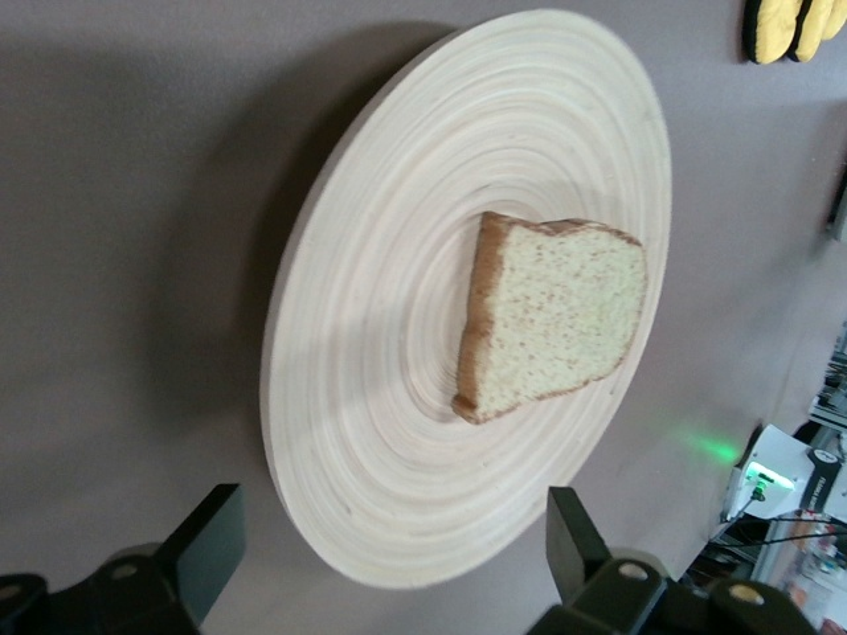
(1) Is the bread seen at (x=557, y=287) inside 40 cm of the manipulator's finger tips?
[A] Yes [B] No
Solution: A
(2) Fingertips: closer than 10 cm to the plate seen at (x=527, y=118)?
[A] No [B] Yes
Solution: A
